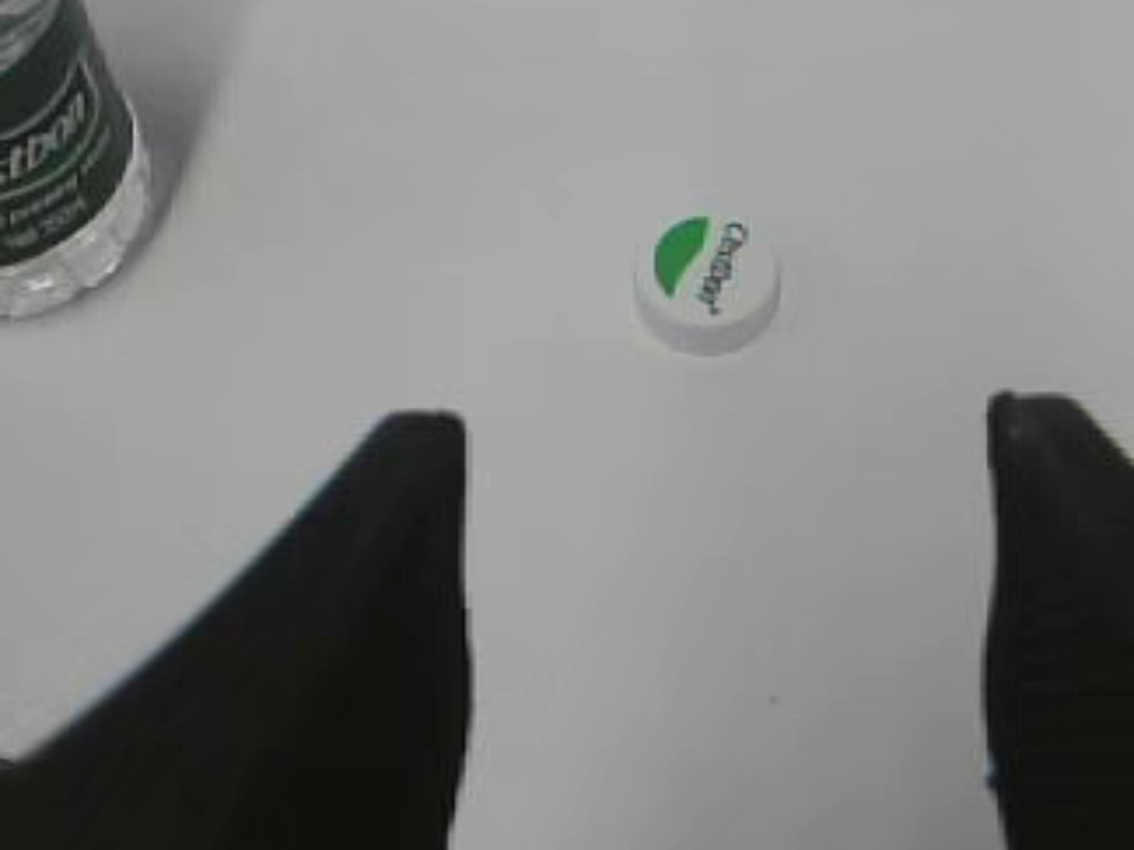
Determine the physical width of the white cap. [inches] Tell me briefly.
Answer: About 1.2 in across.
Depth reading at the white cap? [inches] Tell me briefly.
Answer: It's roughly 14.2 in from the lens.
